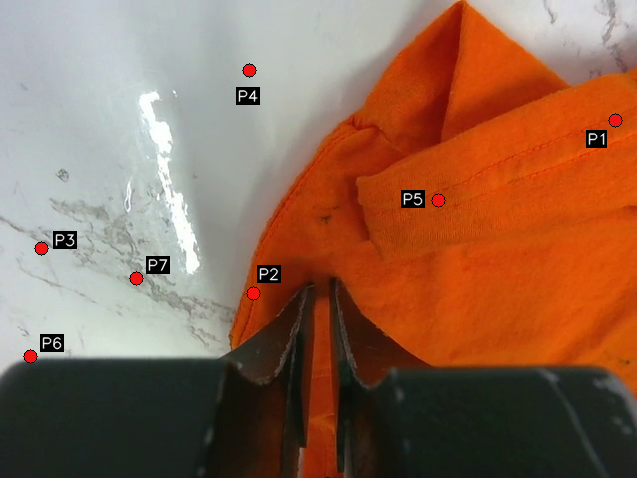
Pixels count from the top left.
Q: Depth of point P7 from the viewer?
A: 5.3 inches.
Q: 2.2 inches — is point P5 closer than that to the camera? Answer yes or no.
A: No.
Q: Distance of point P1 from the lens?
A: 4.4 inches.
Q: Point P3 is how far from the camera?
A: 4.8 inches.
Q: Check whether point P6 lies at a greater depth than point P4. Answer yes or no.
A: Yes.
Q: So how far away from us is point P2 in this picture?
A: 5.6 inches.
